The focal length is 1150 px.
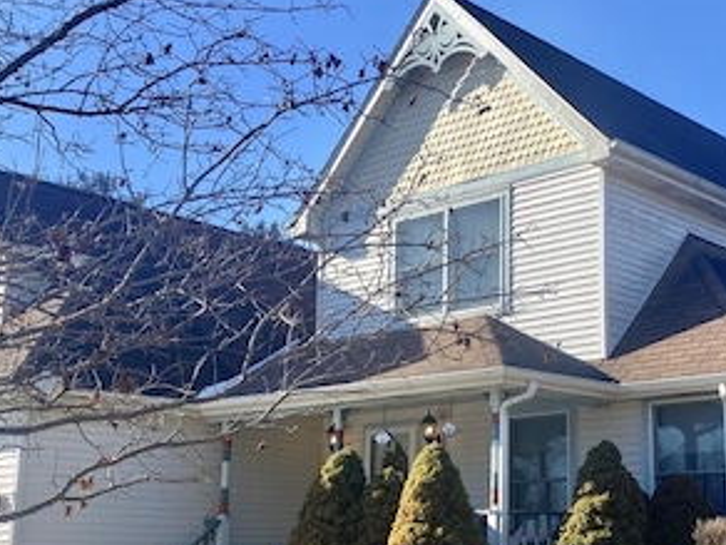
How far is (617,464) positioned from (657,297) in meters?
3.12

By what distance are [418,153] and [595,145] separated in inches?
116

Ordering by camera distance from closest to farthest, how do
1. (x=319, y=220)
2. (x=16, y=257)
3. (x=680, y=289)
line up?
(x=16, y=257) < (x=319, y=220) < (x=680, y=289)

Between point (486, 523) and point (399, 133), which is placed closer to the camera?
point (486, 523)

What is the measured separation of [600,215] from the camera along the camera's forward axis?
1428 centimetres

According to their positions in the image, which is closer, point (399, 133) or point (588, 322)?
point (588, 322)

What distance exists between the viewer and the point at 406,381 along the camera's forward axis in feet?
42.5

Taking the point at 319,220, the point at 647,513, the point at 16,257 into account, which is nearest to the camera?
the point at 16,257

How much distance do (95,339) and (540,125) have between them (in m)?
10.9

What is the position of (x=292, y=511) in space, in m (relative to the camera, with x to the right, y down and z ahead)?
(-1.04, 3.54, 17.14)

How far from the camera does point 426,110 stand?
16762mm

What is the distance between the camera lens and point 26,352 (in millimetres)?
5327

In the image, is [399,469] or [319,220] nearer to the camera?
[319,220]

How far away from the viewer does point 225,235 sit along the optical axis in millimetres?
5388

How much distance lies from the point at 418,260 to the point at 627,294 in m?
3.08

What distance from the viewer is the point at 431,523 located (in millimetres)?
11539

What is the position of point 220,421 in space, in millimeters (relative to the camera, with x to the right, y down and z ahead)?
(-1902, 2018, 15759)

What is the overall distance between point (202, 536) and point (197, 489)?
27.0 inches

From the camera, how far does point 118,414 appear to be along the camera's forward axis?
5.01 meters

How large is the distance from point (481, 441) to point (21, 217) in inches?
406

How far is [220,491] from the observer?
1592 centimetres

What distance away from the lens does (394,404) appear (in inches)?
588

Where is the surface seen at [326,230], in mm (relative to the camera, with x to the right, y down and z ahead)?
(-171, -207, 5821)
